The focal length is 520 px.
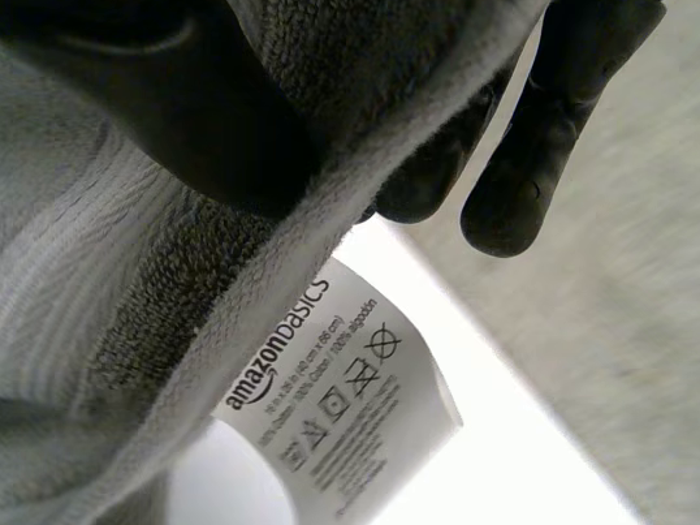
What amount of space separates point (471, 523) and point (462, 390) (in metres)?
0.154

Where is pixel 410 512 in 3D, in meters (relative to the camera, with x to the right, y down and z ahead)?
(0.049, 0.202, 0.414)

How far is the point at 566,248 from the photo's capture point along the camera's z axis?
24.38 inches

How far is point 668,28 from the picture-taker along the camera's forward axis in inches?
21.12

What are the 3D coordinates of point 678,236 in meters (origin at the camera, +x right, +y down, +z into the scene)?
(0.353, -0.028, 0.552)

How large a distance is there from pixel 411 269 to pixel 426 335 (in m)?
0.119

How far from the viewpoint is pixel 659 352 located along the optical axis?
22.70 inches

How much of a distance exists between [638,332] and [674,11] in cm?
34.6

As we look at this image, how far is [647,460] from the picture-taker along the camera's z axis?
59.8 centimetres

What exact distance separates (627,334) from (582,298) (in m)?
0.062

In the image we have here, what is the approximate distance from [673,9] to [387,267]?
16.27 inches

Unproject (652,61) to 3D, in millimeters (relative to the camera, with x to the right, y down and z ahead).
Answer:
(323, -214, 546)

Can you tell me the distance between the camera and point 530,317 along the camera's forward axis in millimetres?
654

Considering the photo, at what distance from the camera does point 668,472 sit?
58.7 cm

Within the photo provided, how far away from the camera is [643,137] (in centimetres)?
56.0

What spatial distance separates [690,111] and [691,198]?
0.090m

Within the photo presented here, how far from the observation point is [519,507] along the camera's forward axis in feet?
1.617

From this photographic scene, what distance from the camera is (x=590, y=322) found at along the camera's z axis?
0.614m
